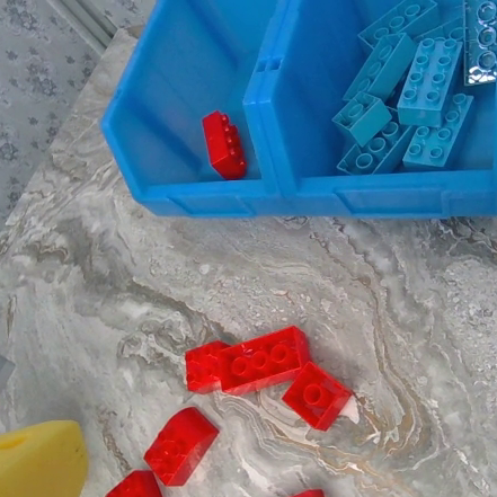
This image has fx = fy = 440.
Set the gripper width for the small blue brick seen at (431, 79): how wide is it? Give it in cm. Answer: Probably around 3.5 centimeters.
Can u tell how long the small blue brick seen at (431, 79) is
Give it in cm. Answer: It measures roughly 6.8 centimeters.
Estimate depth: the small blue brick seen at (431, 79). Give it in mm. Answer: About 308 millimeters from the camera.
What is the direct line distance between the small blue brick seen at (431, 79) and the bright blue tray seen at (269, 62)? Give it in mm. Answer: My estimate is 114 millimeters.
